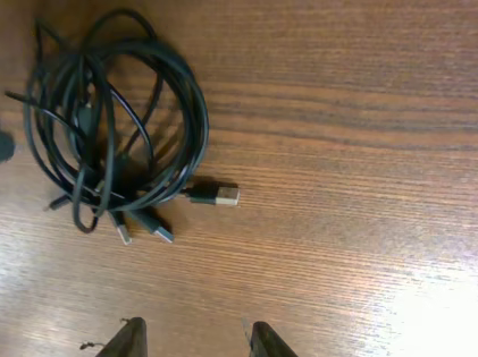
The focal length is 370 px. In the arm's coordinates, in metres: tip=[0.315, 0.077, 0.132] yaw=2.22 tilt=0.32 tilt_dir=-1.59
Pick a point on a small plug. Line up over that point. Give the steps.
Small plug: at (206, 193)
Going straight down, the gripper lands at: (260, 208)
Gap right in the picture ≈ -0.034 m
Gap up in the picture ≈ 0.008 m
Picture right, in the arm's axes = (cos(yaw), sin(yaw)) = (cos(2.22), sin(2.22)) = (-0.605, 0.797)
Picture up, in the arm's axes = (-sin(yaw), cos(yaw)) = (-0.797, -0.605)
Move = gap right × picture right + gap up × picture up = -0.034 × (-0.605, 0.797) + 0.008 × (-0.797, -0.605) = (0.014, -0.032) m
Target = tip + move = (0.315, 0.077) + (0.014, -0.032) = (0.329, 0.045) m
Distance to move = √(0.014² + (-0.032)²) = 0.035 m
Lined up before the move (within 0.02 m)? 0.035 ≥ 0.02, so no
